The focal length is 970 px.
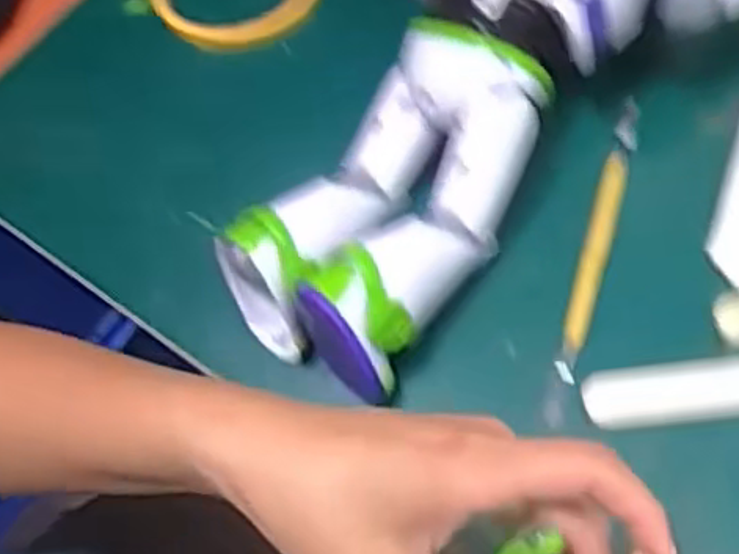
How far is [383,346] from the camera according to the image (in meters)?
0.402

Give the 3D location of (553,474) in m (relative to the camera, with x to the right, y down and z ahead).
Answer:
(0.053, 0.057, 0.281)

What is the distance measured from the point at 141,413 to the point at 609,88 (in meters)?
0.283

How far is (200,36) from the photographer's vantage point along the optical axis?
1.685ft

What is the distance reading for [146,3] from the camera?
21.25 inches

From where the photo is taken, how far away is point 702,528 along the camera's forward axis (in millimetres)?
387

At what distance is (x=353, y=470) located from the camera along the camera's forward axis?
11.53 inches

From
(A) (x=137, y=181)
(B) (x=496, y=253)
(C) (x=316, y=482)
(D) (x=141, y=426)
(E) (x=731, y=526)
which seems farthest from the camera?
(A) (x=137, y=181)

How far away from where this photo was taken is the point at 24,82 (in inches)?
21.15

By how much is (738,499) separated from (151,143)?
326 mm

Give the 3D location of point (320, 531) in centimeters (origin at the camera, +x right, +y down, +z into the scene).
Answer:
(-1.3, 7.4, 29.3)

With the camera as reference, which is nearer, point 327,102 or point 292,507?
point 292,507

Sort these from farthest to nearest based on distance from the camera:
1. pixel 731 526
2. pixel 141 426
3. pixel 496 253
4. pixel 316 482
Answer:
pixel 496 253, pixel 731 526, pixel 141 426, pixel 316 482

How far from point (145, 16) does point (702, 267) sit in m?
0.323

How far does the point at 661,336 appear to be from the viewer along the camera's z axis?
425 mm

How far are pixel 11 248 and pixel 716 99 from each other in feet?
1.153

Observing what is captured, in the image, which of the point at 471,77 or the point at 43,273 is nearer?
the point at 471,77

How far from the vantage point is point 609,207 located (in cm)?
44.6

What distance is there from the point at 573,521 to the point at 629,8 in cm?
23.5

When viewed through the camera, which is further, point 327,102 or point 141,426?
point 327,102

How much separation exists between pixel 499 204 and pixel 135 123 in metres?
0.201

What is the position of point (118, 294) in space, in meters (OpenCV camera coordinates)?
(-0.116, 0.008, 0.473)

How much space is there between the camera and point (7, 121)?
521mm
